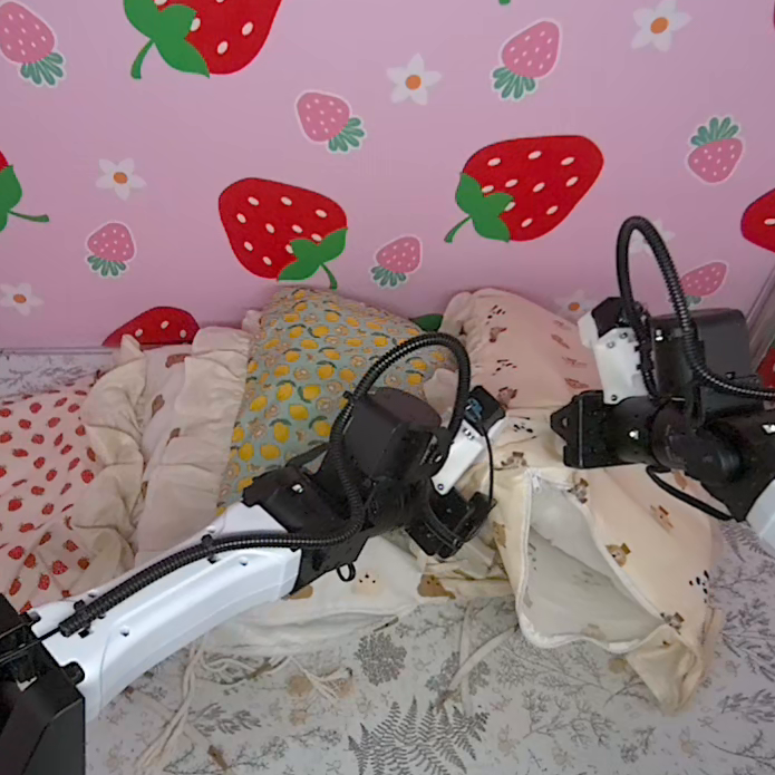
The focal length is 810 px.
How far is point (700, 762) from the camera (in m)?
0.860
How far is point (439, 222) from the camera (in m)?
1.122
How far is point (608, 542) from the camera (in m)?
0.796
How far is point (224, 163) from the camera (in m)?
1.047
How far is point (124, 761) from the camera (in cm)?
86.2
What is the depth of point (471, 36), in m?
0.921
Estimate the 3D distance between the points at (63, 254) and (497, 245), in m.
0.617
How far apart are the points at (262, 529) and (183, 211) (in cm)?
66.8
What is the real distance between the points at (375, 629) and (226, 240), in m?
0.571
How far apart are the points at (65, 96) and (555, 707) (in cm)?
89.8
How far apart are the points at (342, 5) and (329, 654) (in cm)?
72.5
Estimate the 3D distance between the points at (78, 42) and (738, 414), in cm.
79.3
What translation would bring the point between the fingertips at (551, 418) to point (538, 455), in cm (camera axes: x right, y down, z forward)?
-2.1, 3.6, -2.9
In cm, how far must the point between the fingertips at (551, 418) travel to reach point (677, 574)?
20.3
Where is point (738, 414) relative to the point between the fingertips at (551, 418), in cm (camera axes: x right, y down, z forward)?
7.8, 0.0, -21.0
